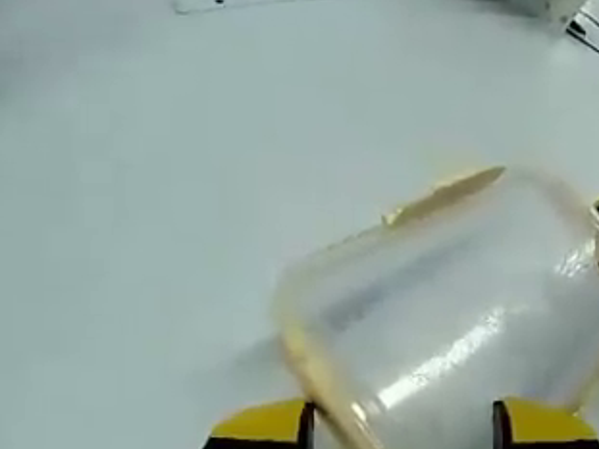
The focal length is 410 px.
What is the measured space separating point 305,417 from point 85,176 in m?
0.229

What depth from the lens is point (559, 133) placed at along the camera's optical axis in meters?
0.356

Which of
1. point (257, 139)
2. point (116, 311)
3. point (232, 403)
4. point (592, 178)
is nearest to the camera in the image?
point (232, 403)

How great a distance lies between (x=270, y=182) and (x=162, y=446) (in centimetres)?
17.2

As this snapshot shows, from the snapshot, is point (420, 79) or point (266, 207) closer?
point (266, 207)

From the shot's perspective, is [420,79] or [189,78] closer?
[189,78]

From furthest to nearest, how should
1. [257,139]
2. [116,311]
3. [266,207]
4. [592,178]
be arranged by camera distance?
[592,178], [257,139], [266,207], [116,311]

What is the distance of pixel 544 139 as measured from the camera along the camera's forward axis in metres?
0.344

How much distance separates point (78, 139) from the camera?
0.274 meters

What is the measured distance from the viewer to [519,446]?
0.074 meters

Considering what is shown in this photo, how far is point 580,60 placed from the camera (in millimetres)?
520

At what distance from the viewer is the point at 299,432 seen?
3.66 inches

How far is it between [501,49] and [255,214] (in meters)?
0.435

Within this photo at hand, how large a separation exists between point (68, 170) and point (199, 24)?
0.757 feet

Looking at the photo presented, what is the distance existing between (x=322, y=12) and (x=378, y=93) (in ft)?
0.581

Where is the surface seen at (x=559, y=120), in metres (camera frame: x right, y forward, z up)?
(0.281, 0.373, 0.117)

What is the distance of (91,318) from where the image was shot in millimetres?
196

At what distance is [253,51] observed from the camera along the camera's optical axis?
0.369m

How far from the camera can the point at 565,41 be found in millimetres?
567

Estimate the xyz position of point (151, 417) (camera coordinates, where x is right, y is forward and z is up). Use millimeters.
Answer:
(-75, 170, -89)

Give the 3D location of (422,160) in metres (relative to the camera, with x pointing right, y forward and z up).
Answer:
(0.092, 0.296, 0.048)

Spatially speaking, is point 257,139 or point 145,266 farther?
point 257,139

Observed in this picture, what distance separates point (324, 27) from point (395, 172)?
23.1cm
